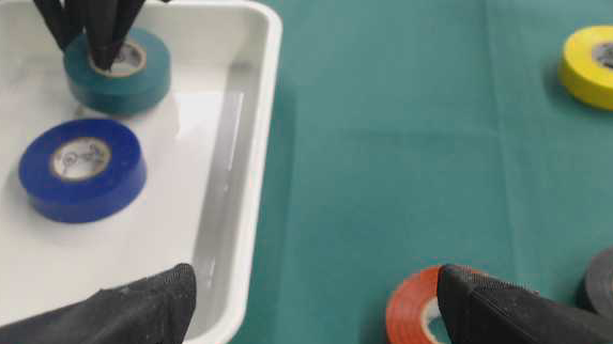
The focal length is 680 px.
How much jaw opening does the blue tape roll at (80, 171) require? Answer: approximately 0.072 metres
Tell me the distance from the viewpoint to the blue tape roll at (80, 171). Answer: approximately 0.434 metres
